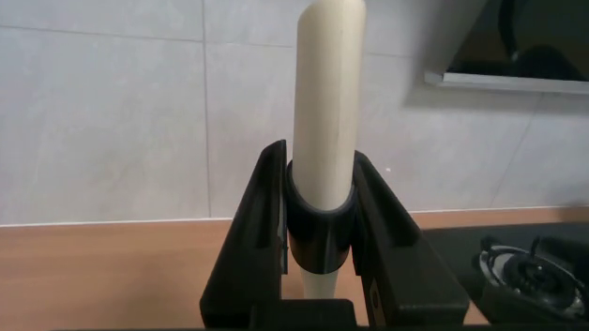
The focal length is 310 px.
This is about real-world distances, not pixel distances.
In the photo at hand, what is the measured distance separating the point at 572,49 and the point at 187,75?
73.8 centimetres

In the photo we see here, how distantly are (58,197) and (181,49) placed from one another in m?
0.404

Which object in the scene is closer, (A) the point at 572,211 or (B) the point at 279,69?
(B) the point at 279,69

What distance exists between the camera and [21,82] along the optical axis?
0.493 metres

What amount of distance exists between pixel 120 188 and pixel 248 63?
0.370 metres

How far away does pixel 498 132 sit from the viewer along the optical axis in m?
0.726

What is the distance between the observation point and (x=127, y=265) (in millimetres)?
526

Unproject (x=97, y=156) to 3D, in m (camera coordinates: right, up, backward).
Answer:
(-0.382, 0.018, -0.579)

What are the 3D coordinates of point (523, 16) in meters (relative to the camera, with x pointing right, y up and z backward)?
(0.407, 0.264, -0.535)

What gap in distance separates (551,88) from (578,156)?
0.340 metres

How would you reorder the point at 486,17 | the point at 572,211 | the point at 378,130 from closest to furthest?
the point at 486,17 → the point at 378,130 → the point at 572,211

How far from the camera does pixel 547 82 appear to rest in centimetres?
61.4

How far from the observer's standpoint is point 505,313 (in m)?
0.550

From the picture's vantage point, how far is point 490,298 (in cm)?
57.4

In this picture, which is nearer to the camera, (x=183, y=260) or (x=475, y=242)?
(x=183, y=260)

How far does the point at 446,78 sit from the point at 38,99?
710 mm

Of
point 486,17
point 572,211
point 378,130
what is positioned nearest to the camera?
point 486,17

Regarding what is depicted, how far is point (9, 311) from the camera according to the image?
42.6 cm

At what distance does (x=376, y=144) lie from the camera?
680mm

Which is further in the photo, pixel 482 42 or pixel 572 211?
pixel 572 211

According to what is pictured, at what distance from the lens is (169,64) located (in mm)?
522

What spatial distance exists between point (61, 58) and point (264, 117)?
35.0 centimetres

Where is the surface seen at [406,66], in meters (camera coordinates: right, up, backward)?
(0.223, 0.198, -0.602)
